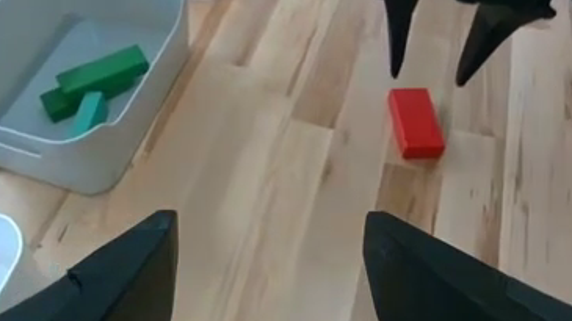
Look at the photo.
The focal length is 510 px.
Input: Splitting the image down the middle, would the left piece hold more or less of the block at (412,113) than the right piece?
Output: less
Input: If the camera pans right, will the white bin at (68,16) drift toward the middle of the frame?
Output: no
